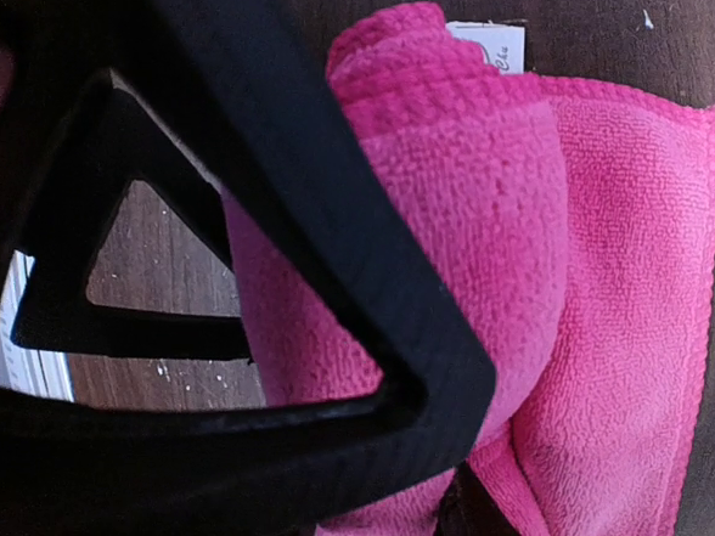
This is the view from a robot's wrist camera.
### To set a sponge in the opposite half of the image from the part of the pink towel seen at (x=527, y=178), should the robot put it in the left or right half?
left

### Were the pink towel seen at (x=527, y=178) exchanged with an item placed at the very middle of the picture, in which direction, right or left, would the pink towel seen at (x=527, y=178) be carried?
left

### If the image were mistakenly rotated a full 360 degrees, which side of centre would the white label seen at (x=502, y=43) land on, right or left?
right

